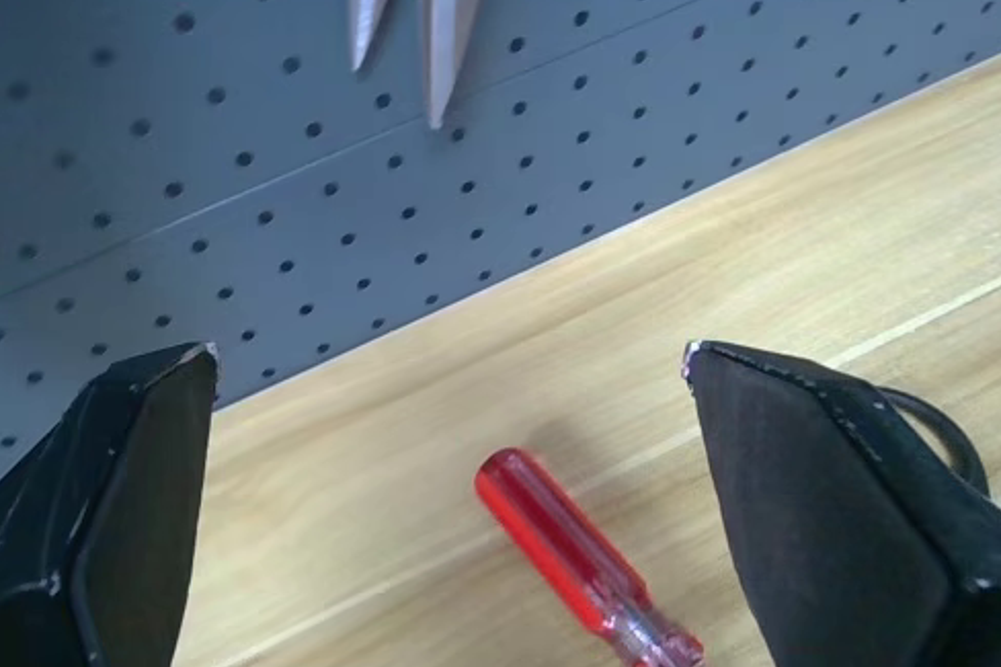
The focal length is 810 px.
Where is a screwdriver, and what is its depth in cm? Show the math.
Location: (565, 544)
Endpoints: (587, 628), (642, 579)
Size in the image = sqrt((642 - 587)^2 + (628 - 579)^2) = 74 px
Physical size ≈ 2.2 cm
Distance = focal length * physical size / size in the image = 810 * 2.2 / 74 = 24.1 cm
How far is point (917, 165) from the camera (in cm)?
34.2
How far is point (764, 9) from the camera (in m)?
0.328
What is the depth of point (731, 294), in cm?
32.2
